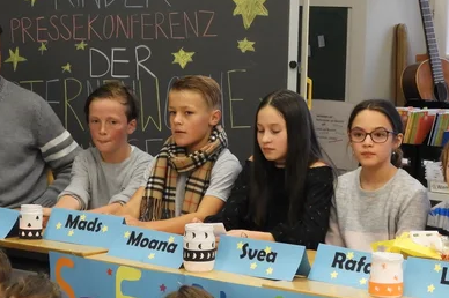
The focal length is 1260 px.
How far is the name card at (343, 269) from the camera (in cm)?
296.9
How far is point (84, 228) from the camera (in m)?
3.498
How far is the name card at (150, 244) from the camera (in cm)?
328.7
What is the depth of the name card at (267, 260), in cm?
308.0
